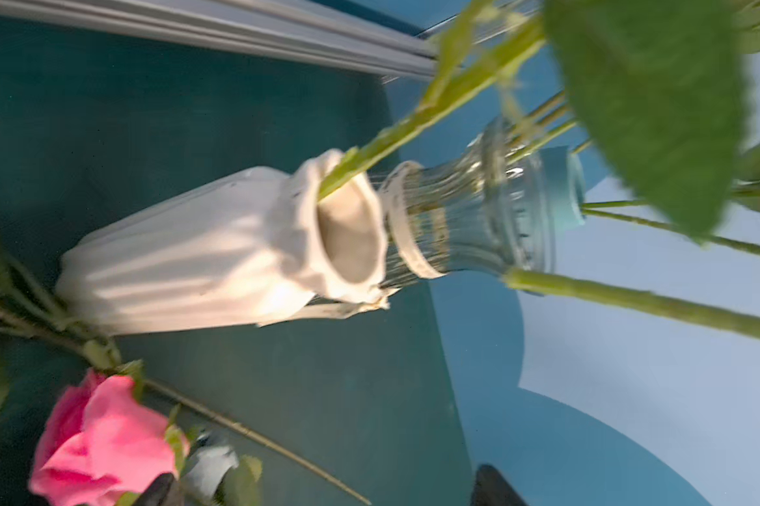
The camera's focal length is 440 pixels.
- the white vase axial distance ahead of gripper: 3in
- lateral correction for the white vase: left
